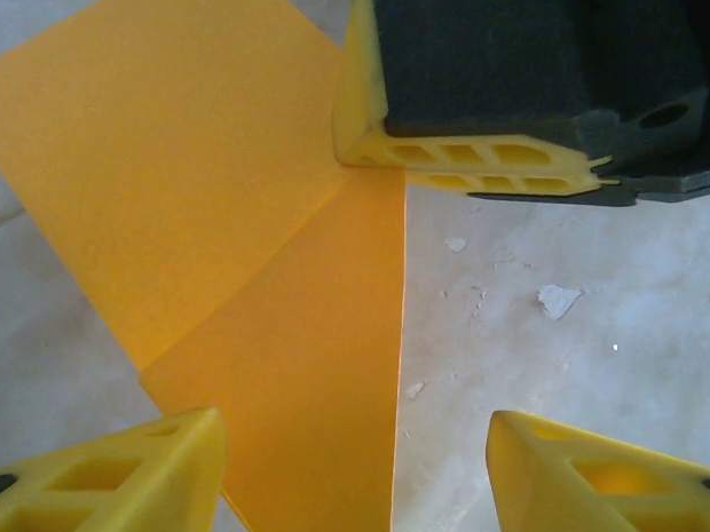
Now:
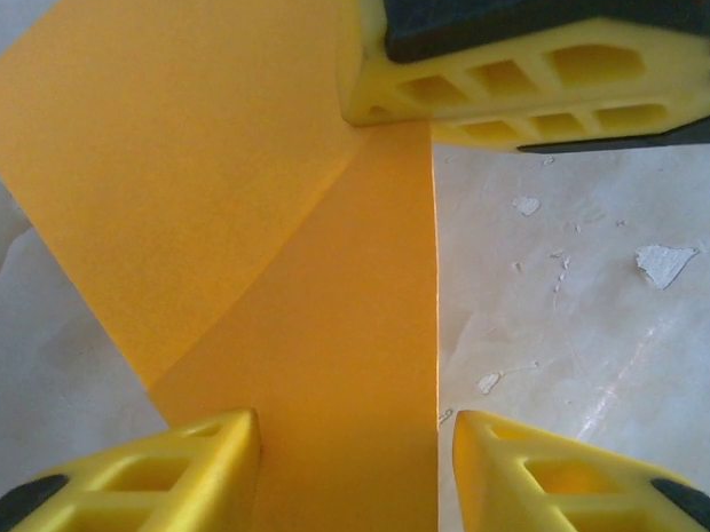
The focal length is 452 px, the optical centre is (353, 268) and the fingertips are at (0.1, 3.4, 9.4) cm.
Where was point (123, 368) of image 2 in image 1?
[91, 359]
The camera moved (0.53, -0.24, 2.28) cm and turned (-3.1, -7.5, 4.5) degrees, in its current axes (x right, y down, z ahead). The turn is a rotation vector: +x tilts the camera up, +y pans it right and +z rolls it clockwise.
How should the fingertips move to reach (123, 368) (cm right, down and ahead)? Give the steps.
Same point in image 1: (91, 359)
Lens distortion: small
Corrected for the turn = (91, 359) rotated by (3.1, 7.5, -4.5) degrees = (173, 346)
Shift in x = 173 - 123 = 50 px
Pixels from centre = 173 - 353 = -180 px
Depth = (focal length * move right - pixels from centre * move ahead) / shift = (452 * 0.53 - (-180) * 2.28) / 50 = (239.56 - (-410.4)) / 50 = 649.96 / 50 = 13.0 cm
Right of the camera = (x - centre x) * depth / focal length = (123 - 353) * 13.0 / 452 = -6.6 cm
Down from the camera = (y - centre y) * depth / focal length = (368 - 268) * 13.0 / 452 = 2.9 cm
Offset = (right, down, depth) - fingertips = (-6.6, 2.9, 13.0) - (0.1, 3.4, 9.4) = (-6.7, -0.5, 3.6) cm
Between the fingers? no
